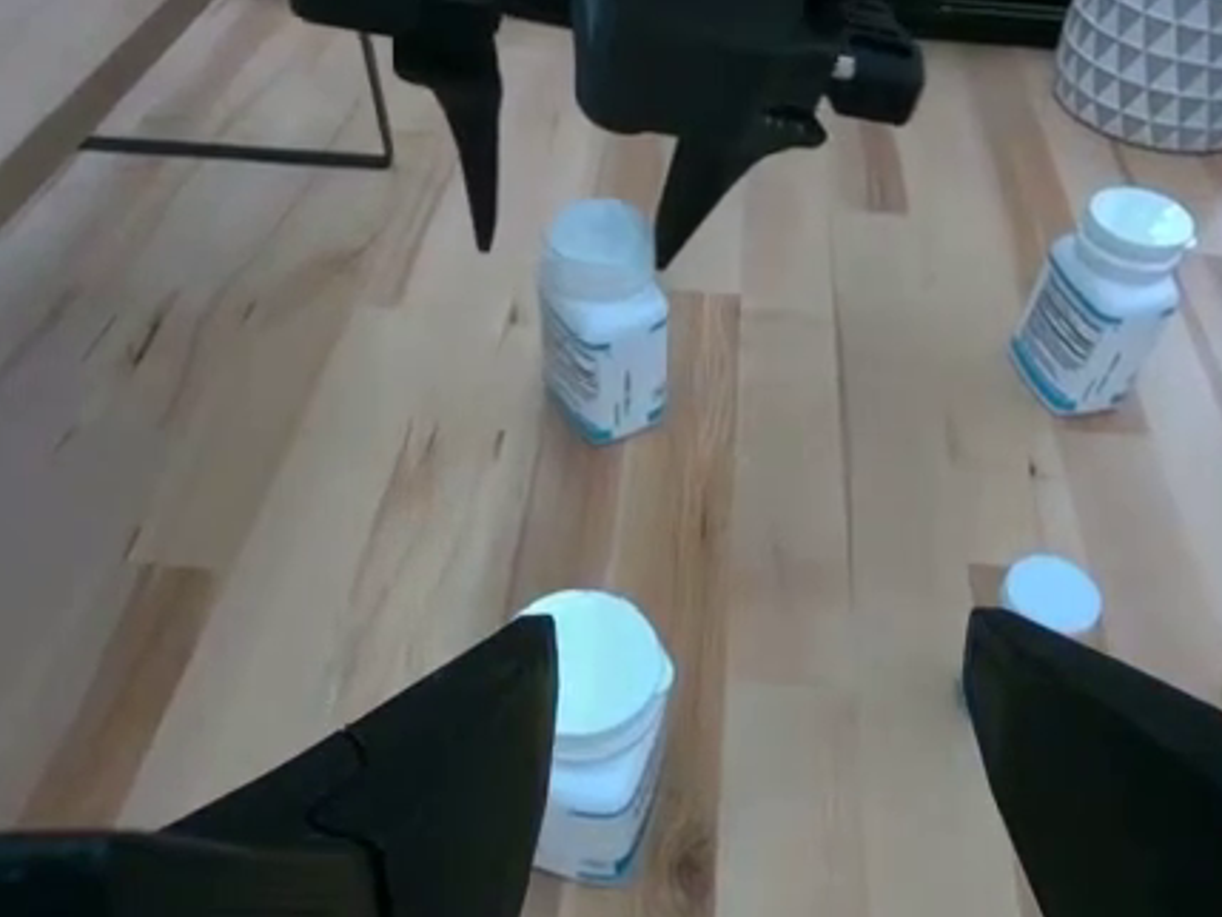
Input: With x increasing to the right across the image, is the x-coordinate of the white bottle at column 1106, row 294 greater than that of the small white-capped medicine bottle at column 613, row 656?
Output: yes
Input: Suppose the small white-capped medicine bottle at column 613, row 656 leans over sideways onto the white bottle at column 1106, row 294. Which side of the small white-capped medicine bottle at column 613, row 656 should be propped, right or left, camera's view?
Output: right
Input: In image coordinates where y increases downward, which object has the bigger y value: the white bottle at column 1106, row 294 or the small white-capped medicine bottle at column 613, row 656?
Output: the small white-capped medicine bottle
